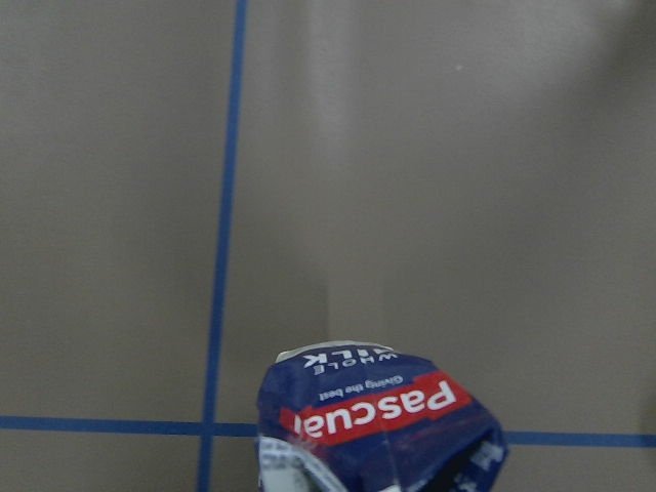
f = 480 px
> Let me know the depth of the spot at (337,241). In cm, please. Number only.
37.5
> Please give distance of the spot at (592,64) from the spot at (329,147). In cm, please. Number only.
22.8
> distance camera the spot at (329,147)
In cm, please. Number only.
38.2
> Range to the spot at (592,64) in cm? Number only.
39.0
